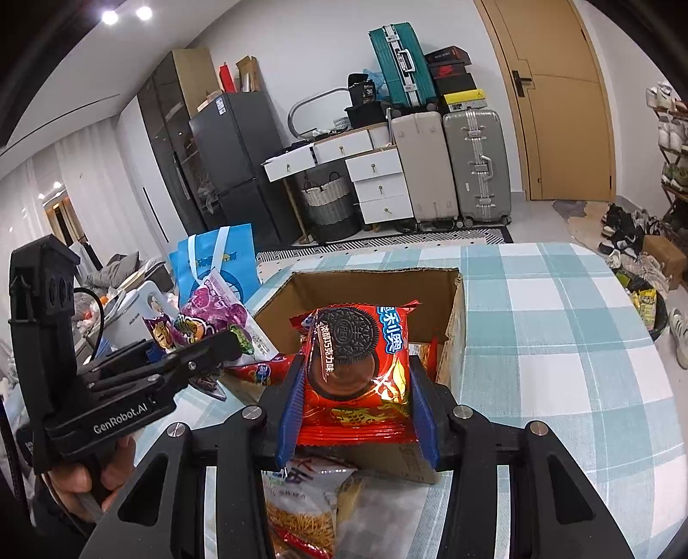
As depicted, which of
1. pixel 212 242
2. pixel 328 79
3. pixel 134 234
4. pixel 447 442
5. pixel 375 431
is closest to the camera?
pixel 447 442

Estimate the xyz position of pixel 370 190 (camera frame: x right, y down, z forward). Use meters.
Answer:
(0.097, -0.742, 1.714)

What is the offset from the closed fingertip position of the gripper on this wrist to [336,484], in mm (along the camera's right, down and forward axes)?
(-15, 95, 22)

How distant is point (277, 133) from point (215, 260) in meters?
2.13

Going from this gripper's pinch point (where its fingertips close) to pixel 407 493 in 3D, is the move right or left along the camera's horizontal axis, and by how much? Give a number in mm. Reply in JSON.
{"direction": "right", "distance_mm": 40}

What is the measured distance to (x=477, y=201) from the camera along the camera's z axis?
1.49 metres

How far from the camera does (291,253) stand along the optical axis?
6.895 feet

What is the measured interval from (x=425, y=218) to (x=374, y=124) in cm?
74.2

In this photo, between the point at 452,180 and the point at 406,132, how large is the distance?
425 millimetres

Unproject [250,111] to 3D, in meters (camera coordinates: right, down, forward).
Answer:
(-0.917, -1.605, 1.712)

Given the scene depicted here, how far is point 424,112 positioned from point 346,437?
1.74 metres

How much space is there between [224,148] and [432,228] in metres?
1.82

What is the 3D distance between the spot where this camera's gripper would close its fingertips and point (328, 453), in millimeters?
83

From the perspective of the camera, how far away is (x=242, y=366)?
7.08 inches

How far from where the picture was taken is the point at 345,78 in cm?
164.7

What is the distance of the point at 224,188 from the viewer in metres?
2.04

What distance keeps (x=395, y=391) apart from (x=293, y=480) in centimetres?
10.8

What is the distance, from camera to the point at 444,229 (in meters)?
1.68

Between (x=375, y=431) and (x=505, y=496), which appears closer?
(x=375, y=431)

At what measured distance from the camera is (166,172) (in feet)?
7.17

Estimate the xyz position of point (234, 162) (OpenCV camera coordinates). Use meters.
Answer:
(-1.032, -1.142, 1.837)

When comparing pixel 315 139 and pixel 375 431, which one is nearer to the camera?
pixel 375 431

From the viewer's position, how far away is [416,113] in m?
1.31

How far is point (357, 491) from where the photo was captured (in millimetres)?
170

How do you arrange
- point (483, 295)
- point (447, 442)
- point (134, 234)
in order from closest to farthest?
point (447, 442) < point (483, 295) < point (134, 234)

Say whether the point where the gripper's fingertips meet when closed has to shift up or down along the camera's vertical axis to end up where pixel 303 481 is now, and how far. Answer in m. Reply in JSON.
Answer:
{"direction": "down", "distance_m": 0.085}

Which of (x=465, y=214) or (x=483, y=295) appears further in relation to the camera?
(x=465, y=214)
